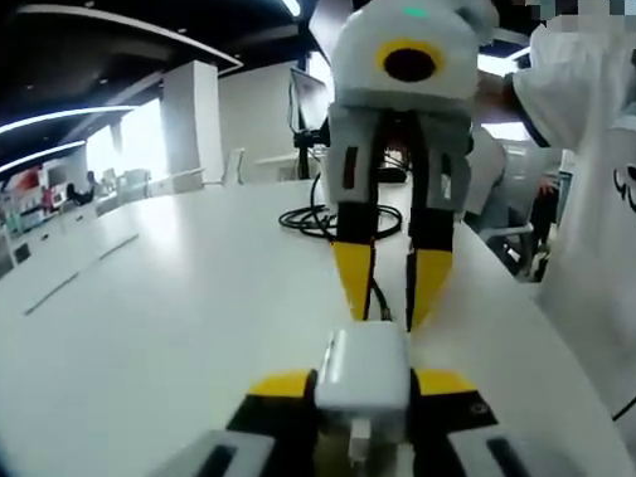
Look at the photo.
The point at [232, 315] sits 7.5 inches from the camera.
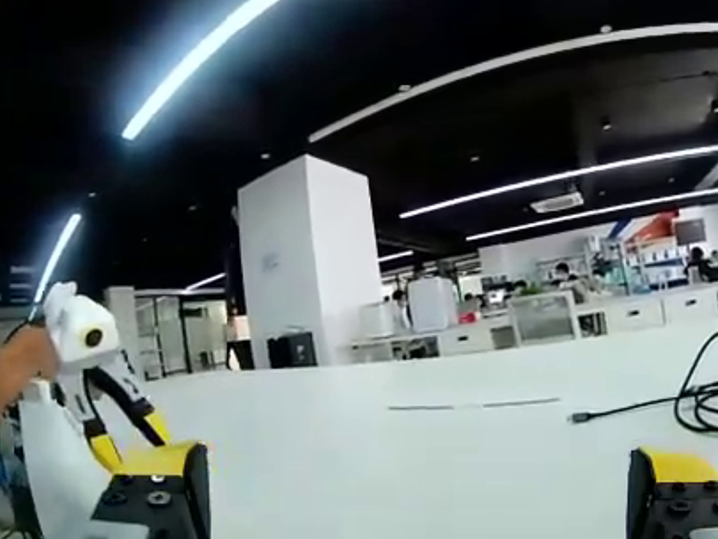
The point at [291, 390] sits 39.9 inches from the camera.
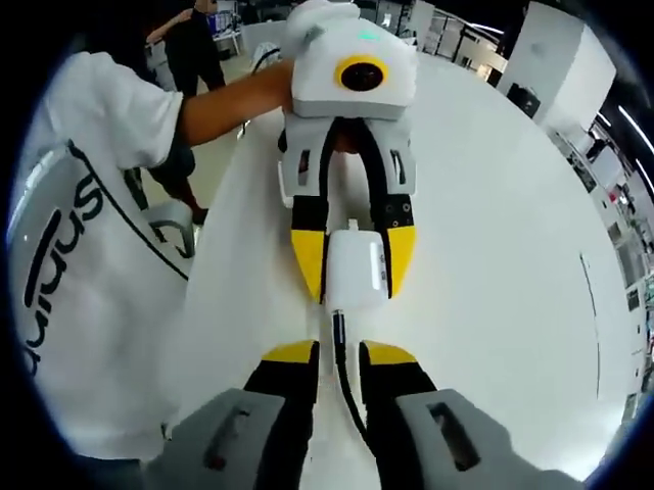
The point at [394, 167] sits 5.4 inches from the camera.
